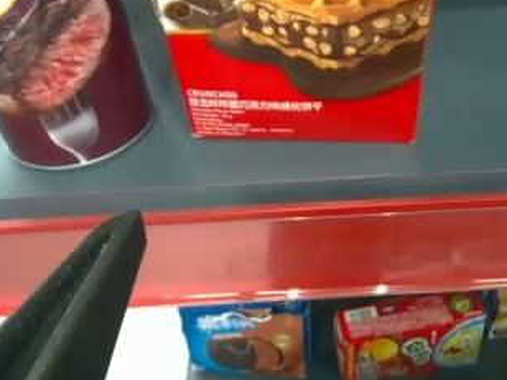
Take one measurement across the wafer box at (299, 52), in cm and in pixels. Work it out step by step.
True size ≈ 9.3 cm
Opposite edges: (170, 52), (423, 52)
Apparent size = 423 - 170 = 253 px
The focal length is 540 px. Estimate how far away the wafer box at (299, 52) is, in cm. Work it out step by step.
Distance = focal length * true size / apparent size = 540 * 9.3 / 253 = 19.8 cm
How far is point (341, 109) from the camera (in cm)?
21.4
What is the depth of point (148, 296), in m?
0.23
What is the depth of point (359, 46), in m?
0.19
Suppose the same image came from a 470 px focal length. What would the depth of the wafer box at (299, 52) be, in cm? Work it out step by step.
Distance = focal length * true size / apparent size = 470 * 9.3 / 253 = 17.3 cm
